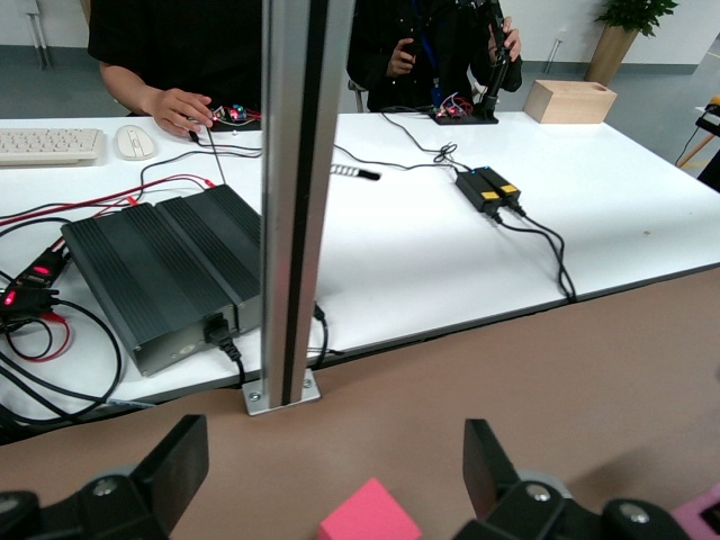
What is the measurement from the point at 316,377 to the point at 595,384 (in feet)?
1.221

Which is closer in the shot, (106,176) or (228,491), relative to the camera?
(228,491)

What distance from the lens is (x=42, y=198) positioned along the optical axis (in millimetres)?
687

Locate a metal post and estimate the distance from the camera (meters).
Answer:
(295, 204), 0.299 meters

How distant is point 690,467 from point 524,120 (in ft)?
3.311

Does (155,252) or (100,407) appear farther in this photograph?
(155,252)

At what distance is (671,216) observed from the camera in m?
0.972

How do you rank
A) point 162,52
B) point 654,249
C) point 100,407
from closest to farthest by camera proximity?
point 100,407 < point 654,249 < point 162,52

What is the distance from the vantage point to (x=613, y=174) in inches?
42.64

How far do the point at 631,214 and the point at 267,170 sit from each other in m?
0.933

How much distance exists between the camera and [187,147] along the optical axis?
860 mm

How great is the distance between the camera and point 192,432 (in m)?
0.137

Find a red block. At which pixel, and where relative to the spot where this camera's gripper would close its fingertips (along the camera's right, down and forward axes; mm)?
[370,518], offset (16, 140, 195)

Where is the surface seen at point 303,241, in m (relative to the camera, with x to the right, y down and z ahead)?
(-0.045, -0.025, 0.324)

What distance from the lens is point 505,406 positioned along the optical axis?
20.93 inches

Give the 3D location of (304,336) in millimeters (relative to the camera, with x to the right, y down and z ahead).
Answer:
(-55, 57, 403)

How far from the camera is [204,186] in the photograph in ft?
2.546

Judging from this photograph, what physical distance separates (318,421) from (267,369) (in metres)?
0.096

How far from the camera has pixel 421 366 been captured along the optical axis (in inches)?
21.88
